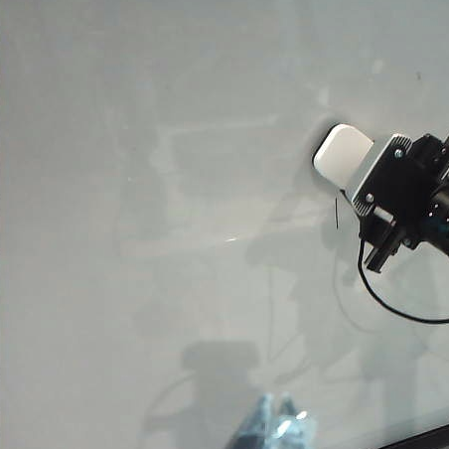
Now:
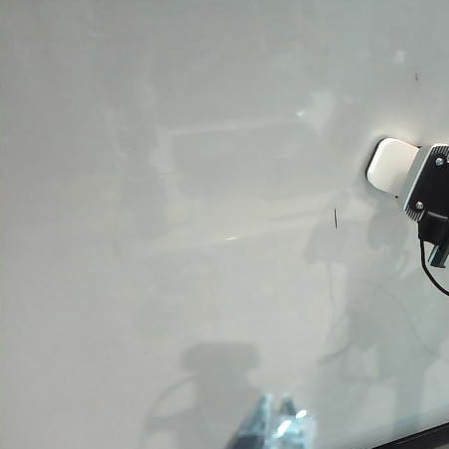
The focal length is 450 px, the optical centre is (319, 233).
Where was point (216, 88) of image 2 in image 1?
[216, 88]
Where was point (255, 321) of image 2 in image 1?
[255, 321]
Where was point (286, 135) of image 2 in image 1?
[286, 135]
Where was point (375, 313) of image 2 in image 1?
[376, 313]
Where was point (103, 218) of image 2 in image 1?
[103, 217]
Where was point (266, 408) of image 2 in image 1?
[266, 408]
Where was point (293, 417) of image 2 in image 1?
[293, 417]
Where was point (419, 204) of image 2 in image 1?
moved
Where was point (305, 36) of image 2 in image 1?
[305, 36]
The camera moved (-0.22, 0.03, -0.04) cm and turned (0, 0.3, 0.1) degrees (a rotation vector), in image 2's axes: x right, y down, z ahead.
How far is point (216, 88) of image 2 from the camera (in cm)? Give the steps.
Match in image 1: (216, 88)
Lens distortion: small
Without the rotation = (216, 88) rotated by (0, -0.3, -0.1) degrees = (213, 88)
Disparity in x = 213 - 216 = -3 px, too small to triangulate
Depth by eye ≈ 44.2 cm
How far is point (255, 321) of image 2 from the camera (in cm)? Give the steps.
Match in image 1: (255, 321)
Lens distortion: small
Without the rotation = (255, 321) rotated by (0, -0.3, -0.1) degrees = (253, 321)
Disparity in x = 253 - 255 = -2 px, too small to triangulate
Depth by eye ≈ 57.7 cm
